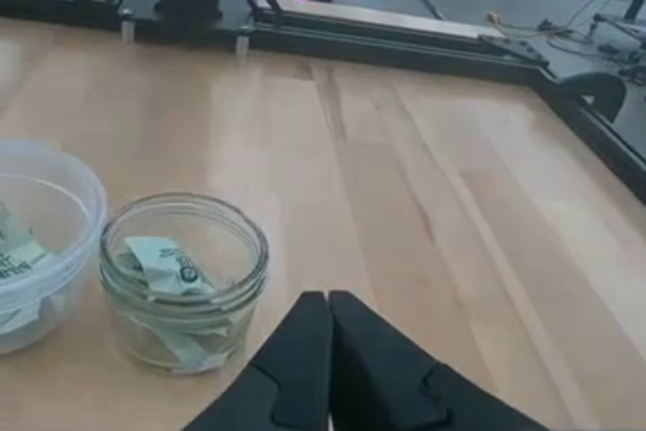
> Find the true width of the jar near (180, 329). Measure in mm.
64
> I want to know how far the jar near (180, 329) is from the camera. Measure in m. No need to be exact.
0.23
